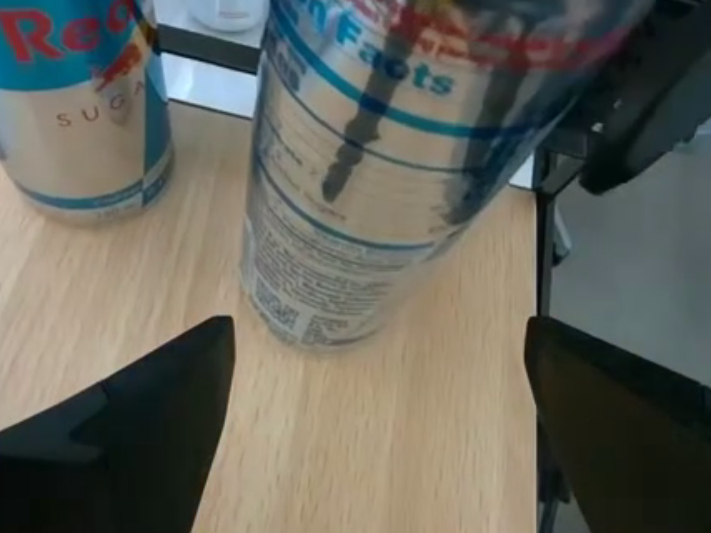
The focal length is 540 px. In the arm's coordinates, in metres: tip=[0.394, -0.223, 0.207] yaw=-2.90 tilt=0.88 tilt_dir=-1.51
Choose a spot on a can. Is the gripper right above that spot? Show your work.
Can: pixel (408, 155)
Spot straight below the gripper: (320, 404)
Gap right in the picture ≈ -0.007 m (measured parallel to the ground, though from here the point appears right of the landing spot)
Gap up in the picture ≈ 0.015 m
Picture right, in the arm's axes = (cos(yaw), sin(yaw)) = (cos(-2.90), sin(-2.90)) = (-0.971, -0.239)
Picture up, in the arm's axes = (-sin(yaw), cos(yaw)) = (0.239, -0.971)
Move = gap right * picture right + gap up * picture up = -0.007 * (-0.971, -0.239) + 0.015 * (0.239, -0.971) = (0.010, -0.013) m
New position = tip + move = (0.394, -0.223) + (0.010, -0.013) = (0.404, -0.236) m
Distance to move = sqrt(0.010^2 + (-0.013)^2) = 0.016 m
Lined up (within 0.02 m)? 0.016 < 0.02, so yes
